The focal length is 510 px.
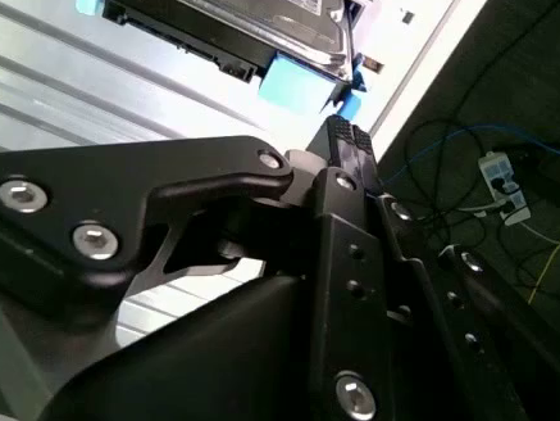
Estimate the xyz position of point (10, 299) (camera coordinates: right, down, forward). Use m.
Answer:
(-0.038, 0.012, 0.073)

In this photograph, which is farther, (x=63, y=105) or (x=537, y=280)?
(x=537, y=280)

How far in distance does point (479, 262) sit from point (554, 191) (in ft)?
4.472

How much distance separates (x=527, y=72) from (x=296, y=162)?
47.77 inches

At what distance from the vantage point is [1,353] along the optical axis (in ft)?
0.237

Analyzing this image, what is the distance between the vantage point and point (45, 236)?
0.071 meters

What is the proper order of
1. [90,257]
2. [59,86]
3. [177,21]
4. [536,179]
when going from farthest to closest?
[536,179]
[59,86]
[177,21]
[90,257]

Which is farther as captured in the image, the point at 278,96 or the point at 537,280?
the point at 537,280

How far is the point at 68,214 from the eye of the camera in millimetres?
76

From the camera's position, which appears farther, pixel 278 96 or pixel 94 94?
pixel 94 94

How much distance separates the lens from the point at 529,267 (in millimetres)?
1491

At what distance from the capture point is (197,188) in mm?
98

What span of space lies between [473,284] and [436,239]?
1417 mm

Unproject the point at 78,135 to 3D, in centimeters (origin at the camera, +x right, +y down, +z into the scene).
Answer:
(-16.0, -6.0, 40.9)

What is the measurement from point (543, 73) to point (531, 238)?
50.0cm

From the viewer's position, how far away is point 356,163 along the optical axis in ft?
0.475

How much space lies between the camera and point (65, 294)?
70mm

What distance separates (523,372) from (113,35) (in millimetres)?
343

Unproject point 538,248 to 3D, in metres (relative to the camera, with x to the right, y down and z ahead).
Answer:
(0.759, 0.111, 1.447)

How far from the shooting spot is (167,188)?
0.301 feet

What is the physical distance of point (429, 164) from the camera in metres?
1.329

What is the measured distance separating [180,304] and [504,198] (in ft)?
3.566

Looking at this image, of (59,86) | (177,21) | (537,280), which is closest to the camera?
(177,21)
